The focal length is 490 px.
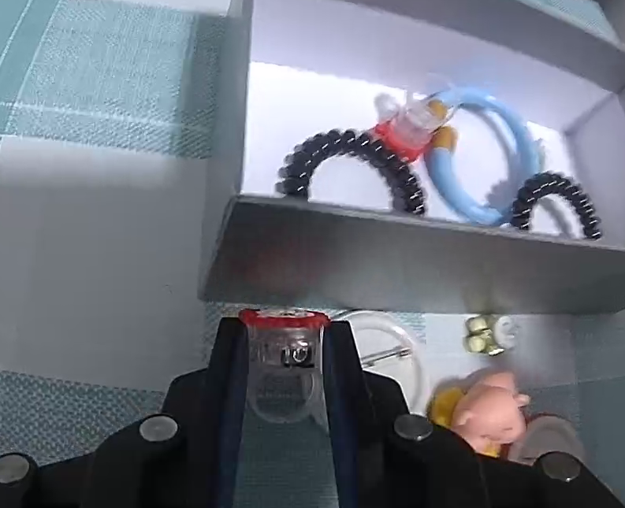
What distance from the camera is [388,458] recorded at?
7.5 cm

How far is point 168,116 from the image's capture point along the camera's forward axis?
0.15 metres

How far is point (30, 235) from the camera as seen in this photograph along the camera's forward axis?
125mm

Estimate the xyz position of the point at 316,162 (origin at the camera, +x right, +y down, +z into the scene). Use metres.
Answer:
(0.001, -0.030, 0.159)

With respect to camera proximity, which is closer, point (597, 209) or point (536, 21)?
point (536, 21)

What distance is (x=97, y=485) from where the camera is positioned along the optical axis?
0.06m

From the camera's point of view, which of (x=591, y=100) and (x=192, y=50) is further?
(x=591, y=100)

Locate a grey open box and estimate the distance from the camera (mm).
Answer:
(440,265), 113 mm

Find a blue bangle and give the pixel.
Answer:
(488, 162)

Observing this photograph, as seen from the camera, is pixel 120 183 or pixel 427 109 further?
pixel 427 109

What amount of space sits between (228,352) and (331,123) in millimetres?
102

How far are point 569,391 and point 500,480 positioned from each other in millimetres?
118

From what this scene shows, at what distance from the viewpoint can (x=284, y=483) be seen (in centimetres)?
12.4

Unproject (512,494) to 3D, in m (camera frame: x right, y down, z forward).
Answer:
(0.033, 0.039, 0.067)

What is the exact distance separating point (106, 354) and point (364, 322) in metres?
0.07

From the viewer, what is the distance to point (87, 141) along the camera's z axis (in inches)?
5.54

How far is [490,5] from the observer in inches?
5.81

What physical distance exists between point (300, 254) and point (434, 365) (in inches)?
2.88

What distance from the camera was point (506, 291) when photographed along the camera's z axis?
0.450ft
